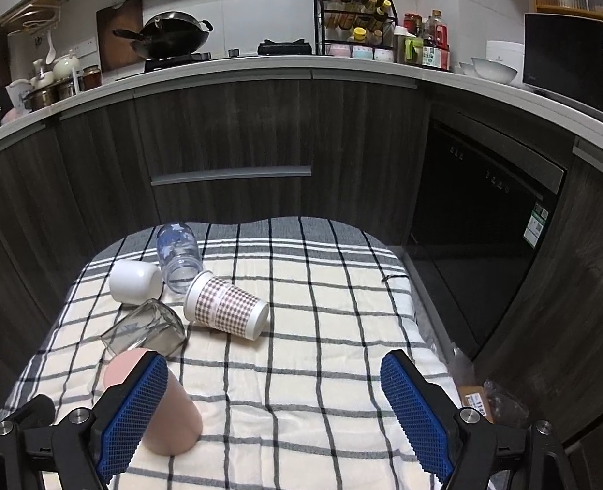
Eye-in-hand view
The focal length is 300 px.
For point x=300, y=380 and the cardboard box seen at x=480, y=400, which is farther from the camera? The cardboard box seen at x=480, y=400
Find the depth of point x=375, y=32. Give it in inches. 40.4 inches
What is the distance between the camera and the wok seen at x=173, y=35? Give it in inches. 33.7 inches
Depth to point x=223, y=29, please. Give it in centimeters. 116.4 centimeters
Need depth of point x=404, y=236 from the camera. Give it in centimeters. 121.3 centimeters
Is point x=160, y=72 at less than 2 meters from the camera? Yes
